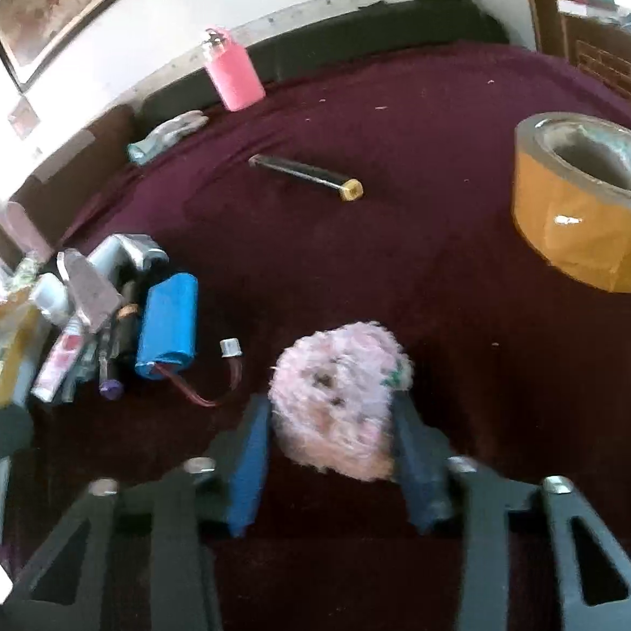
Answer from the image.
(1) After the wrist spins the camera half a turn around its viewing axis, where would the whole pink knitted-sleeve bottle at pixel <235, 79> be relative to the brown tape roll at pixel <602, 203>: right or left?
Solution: right
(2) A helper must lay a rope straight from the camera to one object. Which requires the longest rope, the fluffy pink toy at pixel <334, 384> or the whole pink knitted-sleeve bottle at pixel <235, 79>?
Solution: the whole pink knitted-sleeve bottle
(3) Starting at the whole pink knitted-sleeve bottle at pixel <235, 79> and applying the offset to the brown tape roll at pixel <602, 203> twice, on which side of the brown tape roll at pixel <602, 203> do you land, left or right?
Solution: right
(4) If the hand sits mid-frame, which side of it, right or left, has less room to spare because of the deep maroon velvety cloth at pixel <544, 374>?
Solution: right
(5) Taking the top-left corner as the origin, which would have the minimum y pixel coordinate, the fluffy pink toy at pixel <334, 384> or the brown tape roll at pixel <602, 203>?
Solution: the brown tape roll
